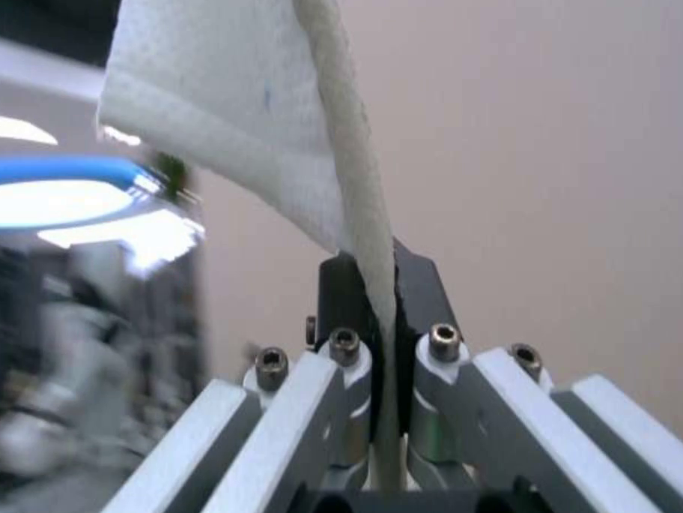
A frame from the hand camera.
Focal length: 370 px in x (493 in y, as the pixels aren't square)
Query: Please verify whether the lens is less than 200 centimetres from pixel 633,209. Format: JSON
Result: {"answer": true}
Query: Which has the lower depth value, pixel 574,236 or pixel 421,200? Format: JSON
Result: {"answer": "pixel 574,236"}
Query: Based on this photo, what's the distance between pixel 421,200 and pixel 521,202, in centimetres? Format: JSON
Result: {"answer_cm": 31.8}
Query: Guess how far pixel 547,86 is from the lens. [centimetres] Format: JSON
Result: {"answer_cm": 96.0}
Query: What distance is pixel 611,330 from the camera at, in centimetres? Format: JSON
Result: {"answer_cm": 89.9}
